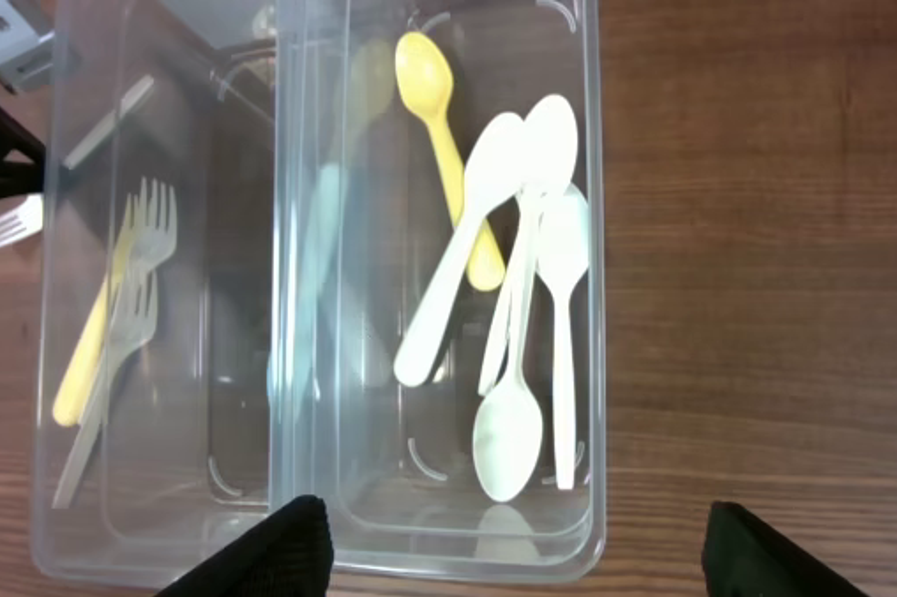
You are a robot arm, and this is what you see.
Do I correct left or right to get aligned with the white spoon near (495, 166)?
Easy: left.

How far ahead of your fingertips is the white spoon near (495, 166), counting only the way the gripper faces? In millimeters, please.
Approx. 243 millimetres.

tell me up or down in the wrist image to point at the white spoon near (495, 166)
The answer is up.

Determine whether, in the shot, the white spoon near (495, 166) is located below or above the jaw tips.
The white spoon near (495, 166) appears above the jaw tips in the shot.

